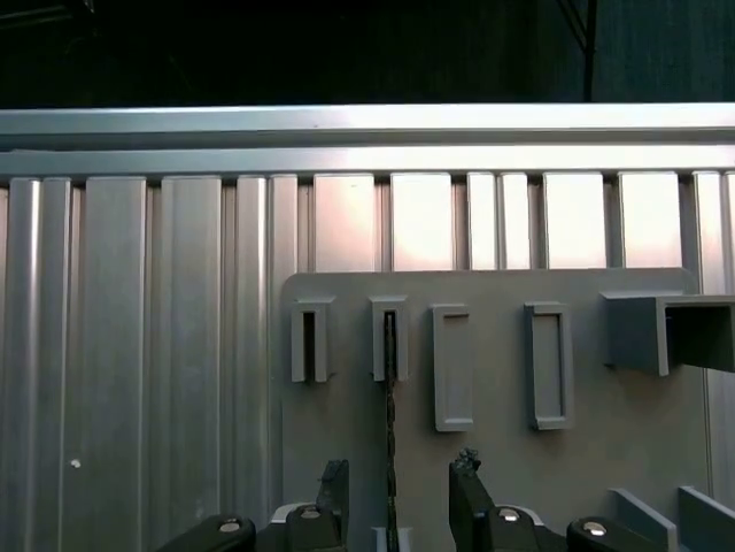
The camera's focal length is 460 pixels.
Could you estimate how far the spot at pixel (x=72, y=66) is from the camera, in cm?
About 108.5 cm.
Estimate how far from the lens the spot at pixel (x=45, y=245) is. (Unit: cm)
About 23.3 cm.
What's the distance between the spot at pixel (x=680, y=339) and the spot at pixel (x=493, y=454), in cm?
About 10.7 cm.
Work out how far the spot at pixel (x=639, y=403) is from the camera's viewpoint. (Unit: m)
About 0.224 m.
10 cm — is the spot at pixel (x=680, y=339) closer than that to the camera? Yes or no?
No.
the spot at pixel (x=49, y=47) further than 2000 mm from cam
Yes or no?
No.
